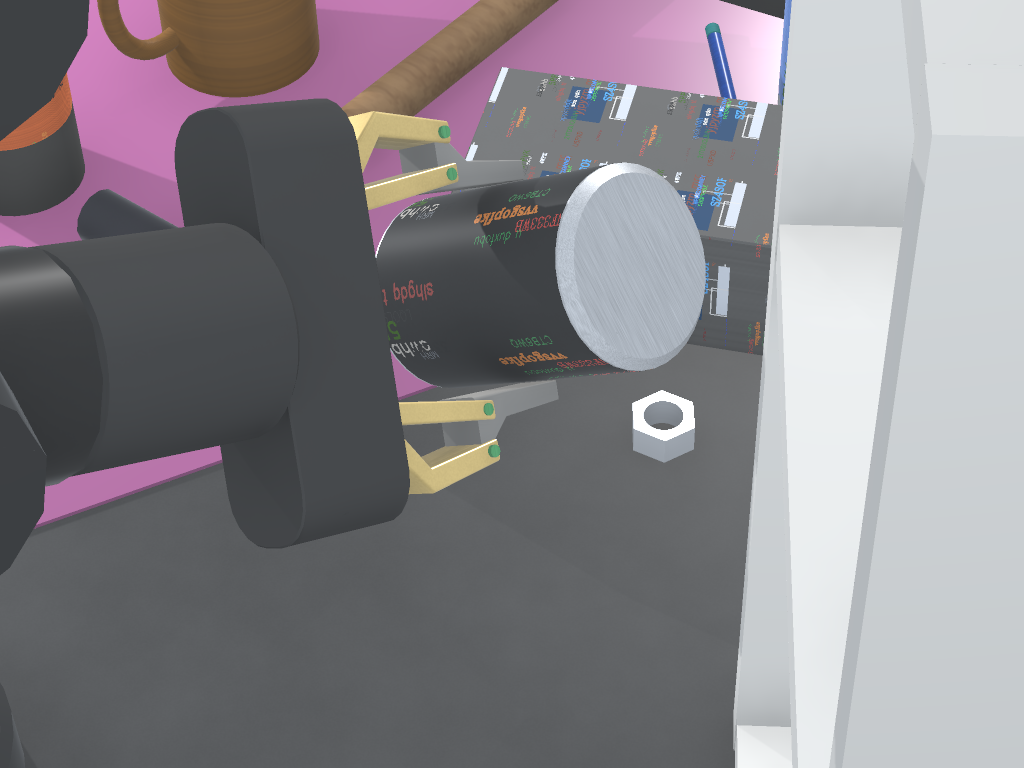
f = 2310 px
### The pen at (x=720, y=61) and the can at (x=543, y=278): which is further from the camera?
I think the pen.

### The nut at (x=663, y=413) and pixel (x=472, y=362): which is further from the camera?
I think the nut at (x=663, y=413).

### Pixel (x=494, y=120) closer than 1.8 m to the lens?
Yes.

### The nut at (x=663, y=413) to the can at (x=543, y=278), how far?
It comes to 0.199 m.

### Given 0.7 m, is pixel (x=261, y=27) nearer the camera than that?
No.

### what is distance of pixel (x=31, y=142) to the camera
Roughly 1.061 m.

